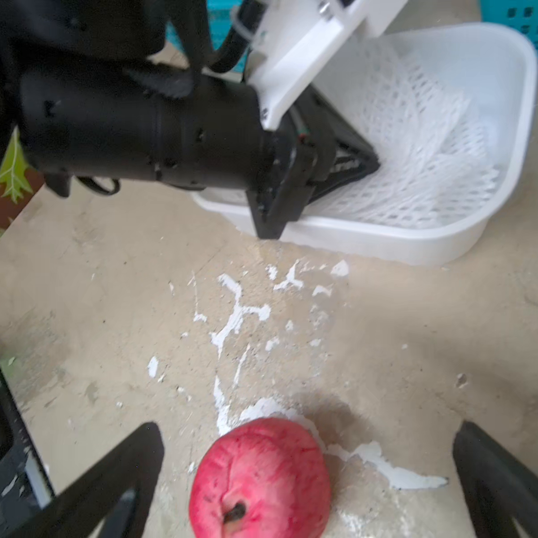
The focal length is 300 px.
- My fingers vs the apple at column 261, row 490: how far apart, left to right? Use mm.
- Left 22mm
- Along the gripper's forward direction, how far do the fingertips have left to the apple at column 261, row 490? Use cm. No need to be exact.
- Approx. 2cm
